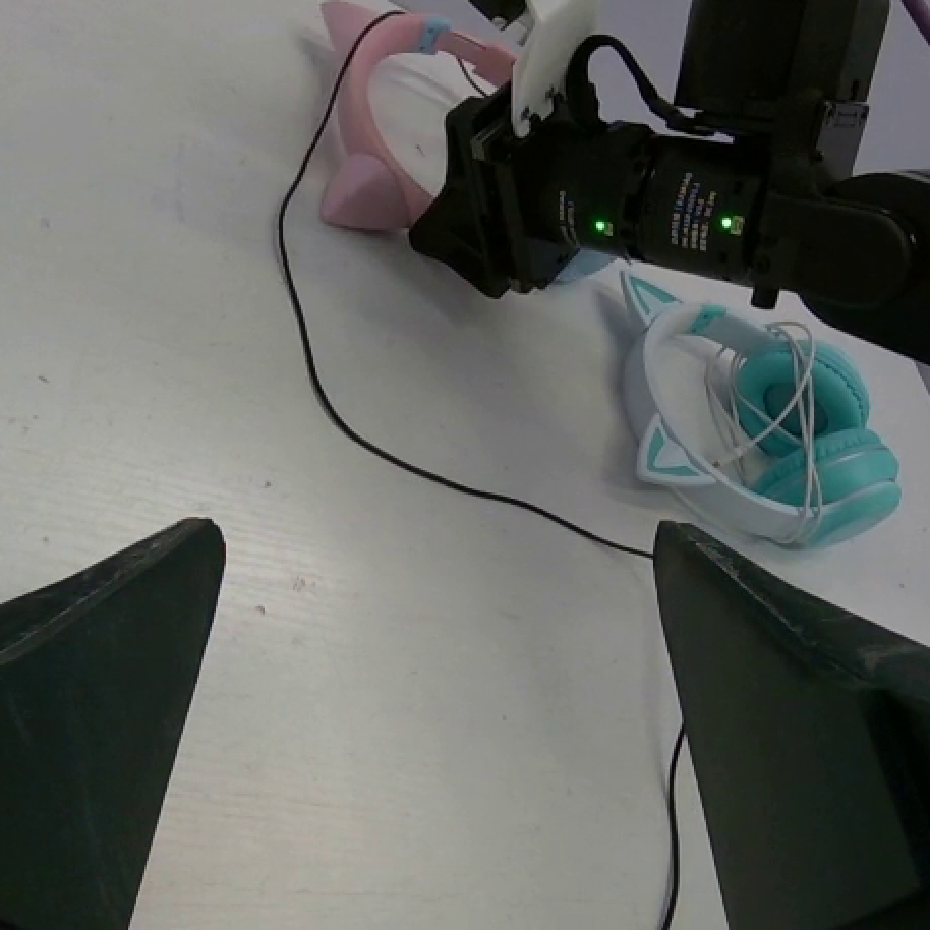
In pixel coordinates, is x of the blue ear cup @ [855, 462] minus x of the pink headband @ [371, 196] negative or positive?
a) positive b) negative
a)
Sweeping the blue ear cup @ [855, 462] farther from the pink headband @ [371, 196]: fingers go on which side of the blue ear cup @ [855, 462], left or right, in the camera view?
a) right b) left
b)
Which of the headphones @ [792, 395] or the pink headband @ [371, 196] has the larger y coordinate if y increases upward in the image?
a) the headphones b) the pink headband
b)
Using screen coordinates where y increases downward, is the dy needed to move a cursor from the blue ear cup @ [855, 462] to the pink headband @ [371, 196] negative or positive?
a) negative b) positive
a)
